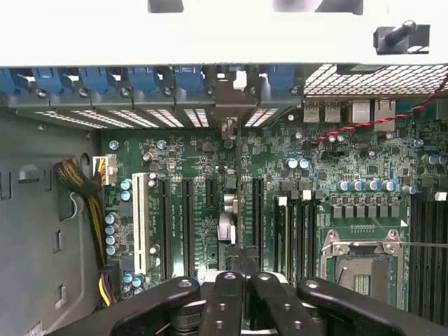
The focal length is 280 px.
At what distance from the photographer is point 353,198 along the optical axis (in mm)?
248

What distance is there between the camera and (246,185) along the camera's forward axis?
246mm

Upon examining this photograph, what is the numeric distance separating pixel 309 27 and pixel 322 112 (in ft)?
0.49

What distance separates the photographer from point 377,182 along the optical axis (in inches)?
9.64

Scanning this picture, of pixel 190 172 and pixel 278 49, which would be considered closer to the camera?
pixel 278 49

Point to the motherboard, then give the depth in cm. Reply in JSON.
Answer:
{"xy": [280, 160], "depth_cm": 24.6}

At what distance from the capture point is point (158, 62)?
0.09m

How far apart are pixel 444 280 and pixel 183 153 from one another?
0.27 m

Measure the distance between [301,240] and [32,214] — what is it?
0.21m

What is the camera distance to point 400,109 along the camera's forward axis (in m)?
0.24

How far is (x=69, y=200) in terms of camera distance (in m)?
0.20

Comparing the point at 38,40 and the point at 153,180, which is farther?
the point at 153,180

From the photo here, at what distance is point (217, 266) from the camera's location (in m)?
0.25

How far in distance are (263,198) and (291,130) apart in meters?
0.07

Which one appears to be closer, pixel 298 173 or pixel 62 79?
pixel 62 79

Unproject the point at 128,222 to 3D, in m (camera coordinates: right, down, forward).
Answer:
(-0.084, 0.046, 0.245)

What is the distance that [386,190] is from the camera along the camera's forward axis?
24.9 centimetres

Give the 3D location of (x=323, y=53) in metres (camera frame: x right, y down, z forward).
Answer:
(0.034, -0.041, 0.094)
